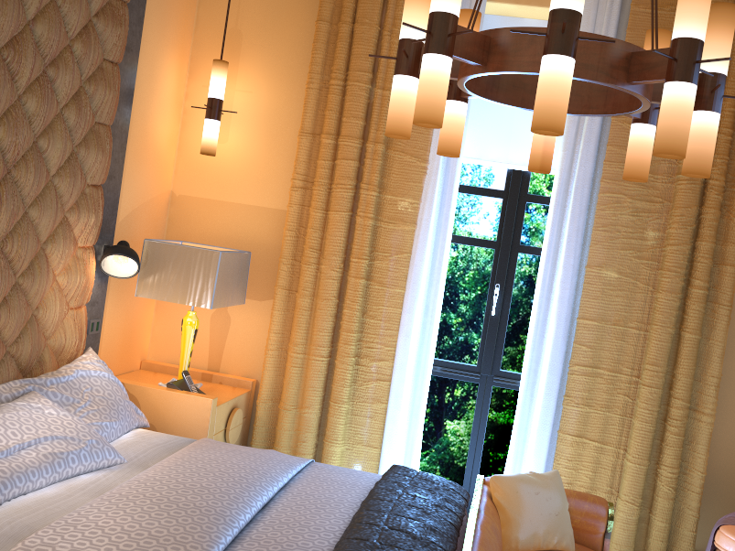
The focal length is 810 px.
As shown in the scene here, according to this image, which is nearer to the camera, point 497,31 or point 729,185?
point 497,31

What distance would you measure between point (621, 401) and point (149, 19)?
3195 millimetres

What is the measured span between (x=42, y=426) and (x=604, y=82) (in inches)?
93.2

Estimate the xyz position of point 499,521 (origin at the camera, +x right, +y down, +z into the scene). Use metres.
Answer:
(0.54, 1.01, 3.32)

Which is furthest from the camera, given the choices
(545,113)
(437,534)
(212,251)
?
(212,251)

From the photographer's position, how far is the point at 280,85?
4722mm

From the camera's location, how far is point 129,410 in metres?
3.79

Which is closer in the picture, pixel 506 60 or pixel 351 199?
pixel 506 60

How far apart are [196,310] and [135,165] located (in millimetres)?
953

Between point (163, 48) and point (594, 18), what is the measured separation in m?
2.34

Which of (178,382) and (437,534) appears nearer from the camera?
(437,534)

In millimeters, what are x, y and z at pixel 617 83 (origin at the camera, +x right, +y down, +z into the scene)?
(720, -552, 2319)

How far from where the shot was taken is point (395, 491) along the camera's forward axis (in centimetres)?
326

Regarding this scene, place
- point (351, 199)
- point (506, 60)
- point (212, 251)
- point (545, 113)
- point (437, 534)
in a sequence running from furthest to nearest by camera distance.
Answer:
point (351, 199) → point (212, 251) → point (437, 534) → point (506, 60) → point (545, 113)

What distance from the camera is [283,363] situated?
15.1 feet

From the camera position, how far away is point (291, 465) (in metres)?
3.54

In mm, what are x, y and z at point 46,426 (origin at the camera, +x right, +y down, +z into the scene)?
(-1229, 576, 3139)

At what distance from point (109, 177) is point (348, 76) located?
1376mm

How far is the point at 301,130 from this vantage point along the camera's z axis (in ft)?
14.7

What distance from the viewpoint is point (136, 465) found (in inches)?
133

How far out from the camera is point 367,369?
14.8 feet

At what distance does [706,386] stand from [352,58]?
100 inches

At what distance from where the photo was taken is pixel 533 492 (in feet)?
11.3
